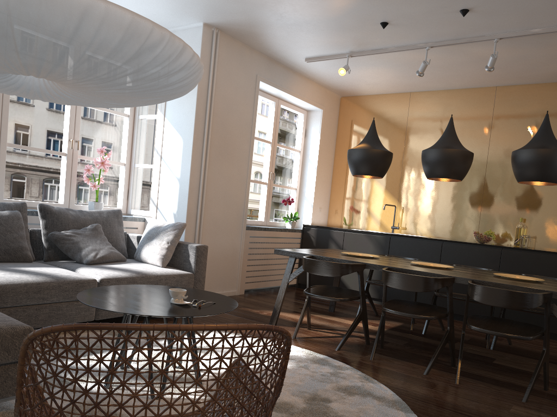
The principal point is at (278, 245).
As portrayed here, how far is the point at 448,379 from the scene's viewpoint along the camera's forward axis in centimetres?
323

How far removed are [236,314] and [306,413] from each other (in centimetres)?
226

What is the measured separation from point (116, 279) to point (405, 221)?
4.14 metres

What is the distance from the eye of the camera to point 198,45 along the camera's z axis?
188 inches

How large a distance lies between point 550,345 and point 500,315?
810mm

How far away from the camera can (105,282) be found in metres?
3.50

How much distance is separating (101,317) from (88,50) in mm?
2253

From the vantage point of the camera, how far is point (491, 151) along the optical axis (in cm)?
584

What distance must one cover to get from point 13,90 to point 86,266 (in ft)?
5.81

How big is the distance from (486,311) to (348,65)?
3.18 metres

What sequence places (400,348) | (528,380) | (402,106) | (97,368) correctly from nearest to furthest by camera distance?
1. (97,368)
2. (528,380)
3. (400,348)
4. (402,106)

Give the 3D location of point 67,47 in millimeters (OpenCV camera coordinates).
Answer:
(-737, -690, 1682)

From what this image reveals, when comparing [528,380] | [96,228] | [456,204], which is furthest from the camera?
[456,204]

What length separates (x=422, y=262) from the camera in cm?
423

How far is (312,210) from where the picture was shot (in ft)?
22.2

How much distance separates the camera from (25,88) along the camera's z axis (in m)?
2.25

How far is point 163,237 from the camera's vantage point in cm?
427

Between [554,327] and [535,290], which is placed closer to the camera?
[535,290]

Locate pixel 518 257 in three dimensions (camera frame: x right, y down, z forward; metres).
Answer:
(2.51, 0.14, 5.03)

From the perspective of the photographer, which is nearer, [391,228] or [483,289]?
[483,289]

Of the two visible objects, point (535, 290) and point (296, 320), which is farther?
point (296, 320)

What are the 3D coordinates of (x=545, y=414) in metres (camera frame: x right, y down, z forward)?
(1.53, 0.98, 2.77)

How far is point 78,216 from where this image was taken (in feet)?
13.9
